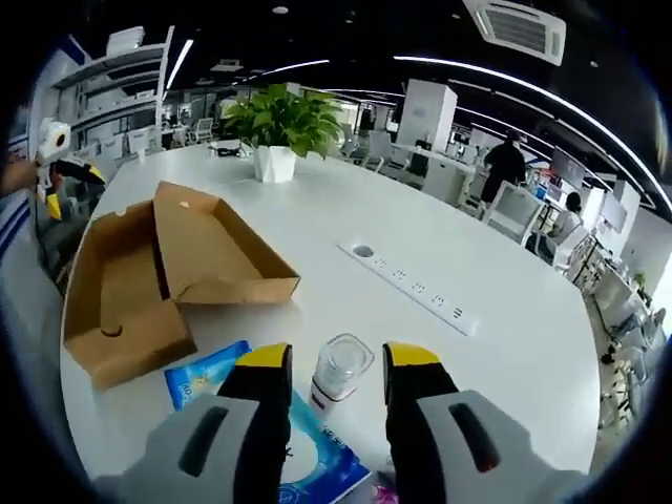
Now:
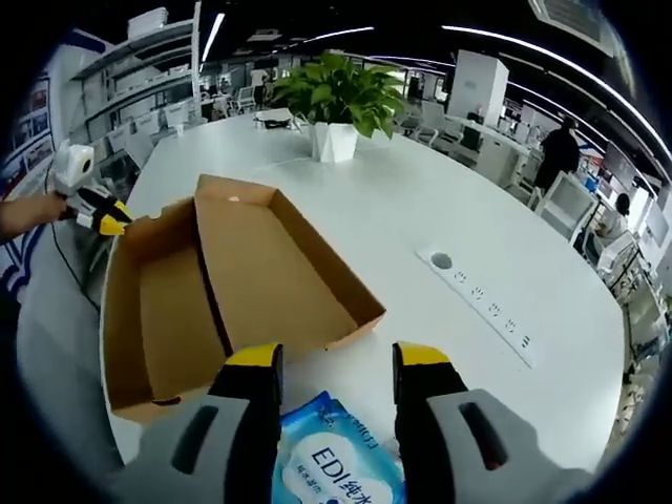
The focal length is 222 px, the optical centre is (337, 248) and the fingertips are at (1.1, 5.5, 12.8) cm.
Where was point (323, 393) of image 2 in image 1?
[242, 342]
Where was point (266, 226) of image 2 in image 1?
[210, 229]
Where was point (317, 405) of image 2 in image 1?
[236, 351]
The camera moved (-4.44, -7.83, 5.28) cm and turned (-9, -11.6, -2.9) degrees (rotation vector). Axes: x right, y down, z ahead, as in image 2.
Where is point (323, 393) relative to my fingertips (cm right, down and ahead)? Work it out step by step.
In image 1: (242, 342)
Lens distortion: too large to triangulate
Depth ≈ 17.4 cm
Right of the camera ≈ -1.2 cm
Down from the camera ≈ 13.5 cm
From the fingertips = (right, down, depth) − fingertips = (-1.2, 13.5, 17.4) − (1.1, 5.5, 12.8) = (-2.3, 8.0, 4.6) cm
Between the fingers? no
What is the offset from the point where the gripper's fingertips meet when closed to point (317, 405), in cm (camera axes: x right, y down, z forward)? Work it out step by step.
In image 1: (236, 351)
Lens distortion: too large to triangulate
Depth ≈ 16.3 cm
Right of the camera ≈ -1.8 cm
Down from the camera ≈ 14.3 cm
From the fingertips = (right, down, depth) − fingertips = (-1.8, 14.3, 16.3) − (1.1, 5.5, 12.8) = (-2.9, 8.8, 3.5) cm
Between the fingers? no
